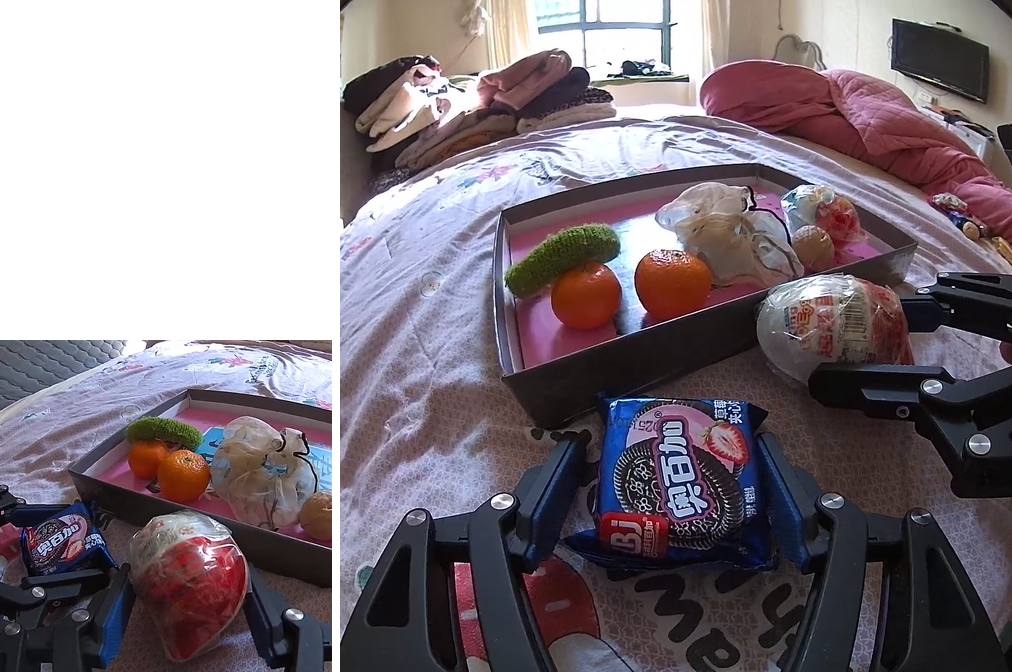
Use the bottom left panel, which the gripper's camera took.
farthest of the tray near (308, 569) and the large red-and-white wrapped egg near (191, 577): tray
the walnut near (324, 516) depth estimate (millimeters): 134
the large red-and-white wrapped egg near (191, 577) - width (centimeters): 5
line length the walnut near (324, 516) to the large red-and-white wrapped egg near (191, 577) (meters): 0.10
